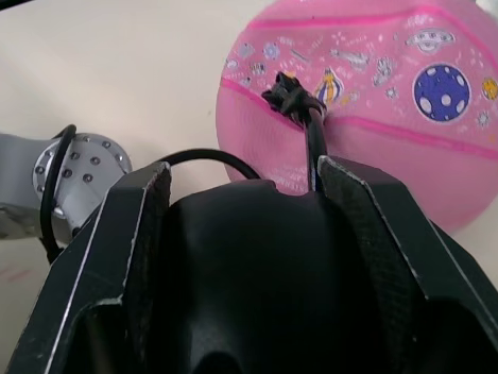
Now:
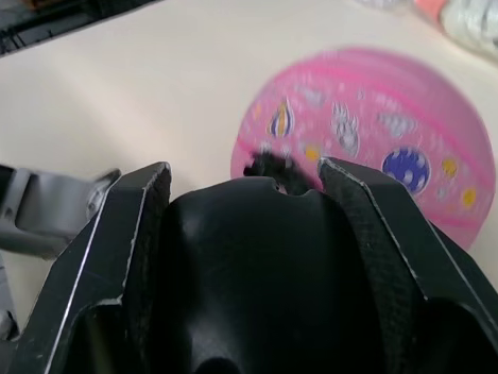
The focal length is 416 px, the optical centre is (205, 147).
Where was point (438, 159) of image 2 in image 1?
[478, 79]
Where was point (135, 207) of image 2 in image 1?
on the gripper
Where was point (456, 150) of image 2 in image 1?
[495, 68]
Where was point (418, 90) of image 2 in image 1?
[446, 0]
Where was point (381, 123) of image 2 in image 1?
[409, 36]
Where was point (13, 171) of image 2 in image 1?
out of view
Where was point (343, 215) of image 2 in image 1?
on the gripper
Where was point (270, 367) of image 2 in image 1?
on the gripper
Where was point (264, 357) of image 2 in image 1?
on the gripper
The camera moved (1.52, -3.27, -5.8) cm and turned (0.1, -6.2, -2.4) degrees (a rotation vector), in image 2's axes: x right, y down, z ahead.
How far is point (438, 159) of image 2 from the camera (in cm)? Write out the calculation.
In image 1: (478, 79)
Lens distortion: small
With the camera's turn undone = (478, 79) rotated by (-0.1, 6.2, 2.4) degrees = (550, 88)
Parallax in x = 550 − 438 = 112 px
Pixels from centre = 550 − 205 = 345 px
Depth = (focal length × move right − pixels from centre × move ahead) / parallax = (416 × 1.52 − 345 × (-5.8)) / 112 = (632.32 − (-2001)) / 112 = 2633.32 / 112 = 23.5 cm
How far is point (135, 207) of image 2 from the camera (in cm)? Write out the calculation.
In image 1: it moves with the camera, so can't triangulate
Depth by eye ≈ 7.5 cm
